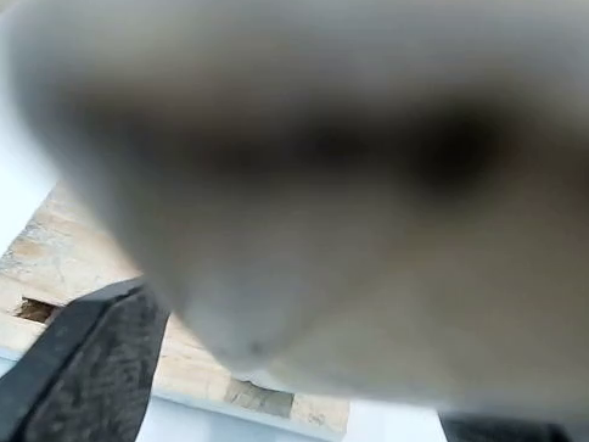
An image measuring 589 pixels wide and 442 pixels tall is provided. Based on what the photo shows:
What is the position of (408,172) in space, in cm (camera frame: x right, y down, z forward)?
(1.4, -0.6, 4.5)

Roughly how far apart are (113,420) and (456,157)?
7.0 cm

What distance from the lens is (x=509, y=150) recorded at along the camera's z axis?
43 millimetres

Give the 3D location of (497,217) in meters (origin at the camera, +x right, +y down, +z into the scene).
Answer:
(0.023, 0.000, 0.043)

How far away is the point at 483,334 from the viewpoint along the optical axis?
4.8 centimetres

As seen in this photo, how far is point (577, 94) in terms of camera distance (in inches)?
1.67

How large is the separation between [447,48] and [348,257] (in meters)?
0.027

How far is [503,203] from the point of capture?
0.142 feet

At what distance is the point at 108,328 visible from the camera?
0.204 feet

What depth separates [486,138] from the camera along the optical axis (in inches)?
1.72

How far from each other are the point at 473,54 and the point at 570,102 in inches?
0.46

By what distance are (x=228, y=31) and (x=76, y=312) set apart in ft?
0.179

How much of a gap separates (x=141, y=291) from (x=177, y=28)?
0.158ft

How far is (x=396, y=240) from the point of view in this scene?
0.047 meters

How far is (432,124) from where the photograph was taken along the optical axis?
0.044m

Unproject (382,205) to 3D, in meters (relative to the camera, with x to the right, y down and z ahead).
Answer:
(0.011, -0.002, 0.047)

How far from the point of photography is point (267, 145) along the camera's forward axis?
4.9 cm

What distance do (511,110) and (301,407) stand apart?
18.9cm
